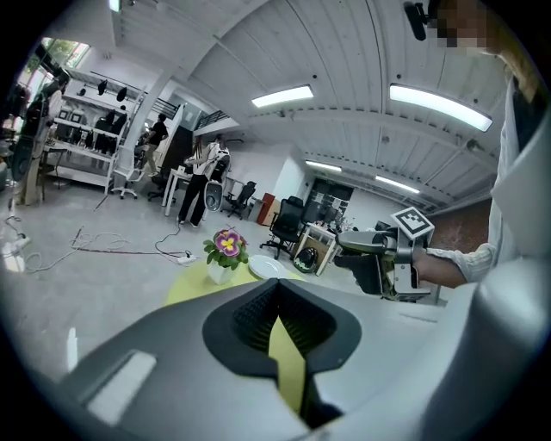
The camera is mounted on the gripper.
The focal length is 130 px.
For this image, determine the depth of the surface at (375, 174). About 10.0 feet.
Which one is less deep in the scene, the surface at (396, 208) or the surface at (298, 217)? The surface at (298, 217).
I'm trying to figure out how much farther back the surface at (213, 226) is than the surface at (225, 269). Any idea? About 6.7 feet.
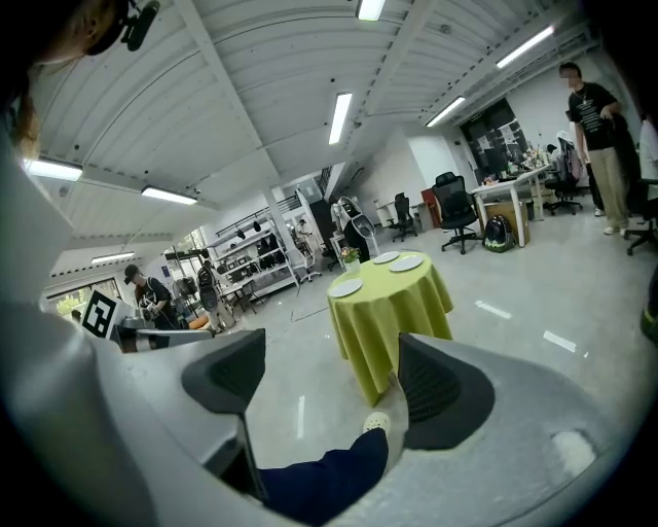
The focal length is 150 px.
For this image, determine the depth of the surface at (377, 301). About 1.6 feet.
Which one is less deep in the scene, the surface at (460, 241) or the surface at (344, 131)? The surface at (460, 241).
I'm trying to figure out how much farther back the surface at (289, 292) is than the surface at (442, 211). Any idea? About 4.3 feet.
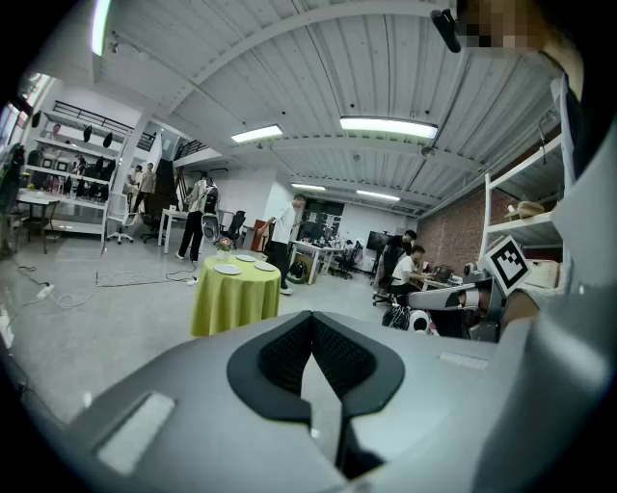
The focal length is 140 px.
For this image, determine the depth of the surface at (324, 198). About 17.4 feet.
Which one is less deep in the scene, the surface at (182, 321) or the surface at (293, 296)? The surface at (182, 321).
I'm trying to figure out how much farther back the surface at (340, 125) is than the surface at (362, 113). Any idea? About 1.4 feet.
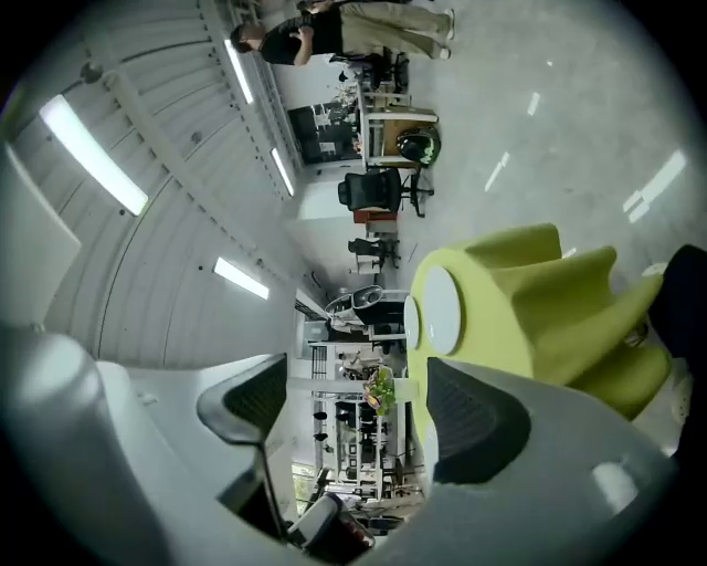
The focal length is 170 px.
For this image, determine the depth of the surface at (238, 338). About 7.6 feet.
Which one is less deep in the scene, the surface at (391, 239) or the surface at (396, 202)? The surface at (396, 202).
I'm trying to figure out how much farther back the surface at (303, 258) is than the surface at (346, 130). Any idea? About 11.2 feet.
